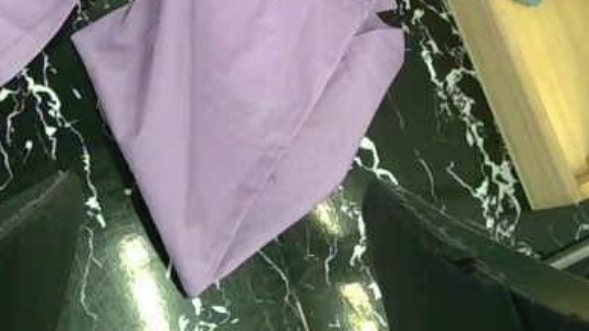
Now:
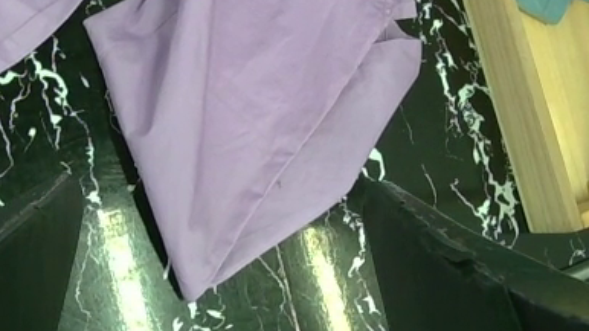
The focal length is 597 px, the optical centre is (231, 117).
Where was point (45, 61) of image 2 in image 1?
[36, 77]
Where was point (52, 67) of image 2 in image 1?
[44, 82]
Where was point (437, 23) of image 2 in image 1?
[418, 13]
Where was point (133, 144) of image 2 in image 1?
[125, 147]
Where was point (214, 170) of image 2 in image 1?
[208, 168]
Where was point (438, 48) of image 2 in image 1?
[422, 36]
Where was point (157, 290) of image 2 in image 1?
[161, 289]
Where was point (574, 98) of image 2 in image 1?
[564, 74]
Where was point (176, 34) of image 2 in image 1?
[158, 39]
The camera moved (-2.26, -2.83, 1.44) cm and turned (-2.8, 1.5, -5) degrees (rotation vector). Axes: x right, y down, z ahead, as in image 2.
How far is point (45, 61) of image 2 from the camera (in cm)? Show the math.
Same point in image 1: (36, 77)
Lens distortion: small
Corrected for the turn = (36, 77) rotated by (2.8, -1.5, 5) degrees = (23, 29)
Parallax in y = 29 - 61 = -32 px
Pixels from centre = 29 - 117 = -88 px
Depth = (focal length * move down - pixels from centre * move ahead) / parallax = (597 * (-2.83) - (-88) * 1.44) / (-32) = (-1689.51 - (-126.72)) / (-32) = -1562.79 / (-32) = 48.8 cm
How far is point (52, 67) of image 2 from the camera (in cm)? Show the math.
Same point in image 1: (44, 82)
Lens distortion: small
Corrected for the turn = (44, 82) rotated by (2.8, -1.5, 5) degrees = (31, 35)
Parallax in y = 35 - 67 = -32 px
Pixels from centre = 35 - 117 = -82 px
Depth = (focal length * move down - pixels from centre * move ahead) / parallax = (597 * (-2.83) - (-82) * 1.44) / (-32) = (-1689.51 - (-118.08)) / (-32) = -1571.43 / (-32) = 49.1 cm
